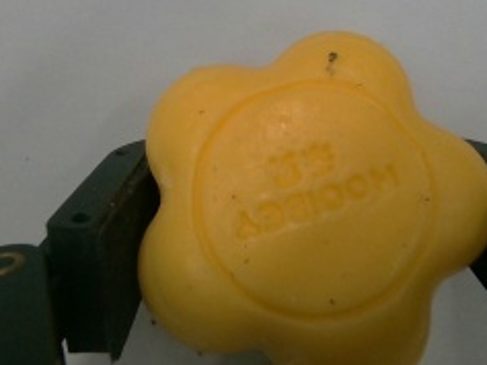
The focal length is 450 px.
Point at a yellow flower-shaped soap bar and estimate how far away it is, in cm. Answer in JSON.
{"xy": [329, 208], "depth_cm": 6.6}
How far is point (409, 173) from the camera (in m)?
0.068
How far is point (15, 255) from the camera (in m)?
0.068
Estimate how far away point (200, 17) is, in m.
0.119
